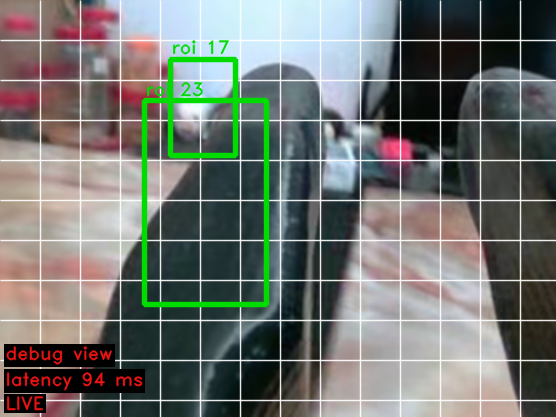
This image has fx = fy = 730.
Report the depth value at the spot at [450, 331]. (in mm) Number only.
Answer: 597
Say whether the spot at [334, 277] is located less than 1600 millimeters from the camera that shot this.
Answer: yes
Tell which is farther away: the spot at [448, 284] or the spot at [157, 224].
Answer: spot at [448, 284]
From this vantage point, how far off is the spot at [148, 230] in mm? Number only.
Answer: 69
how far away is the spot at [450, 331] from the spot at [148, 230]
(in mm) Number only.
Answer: 559
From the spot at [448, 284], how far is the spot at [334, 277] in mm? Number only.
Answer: 111
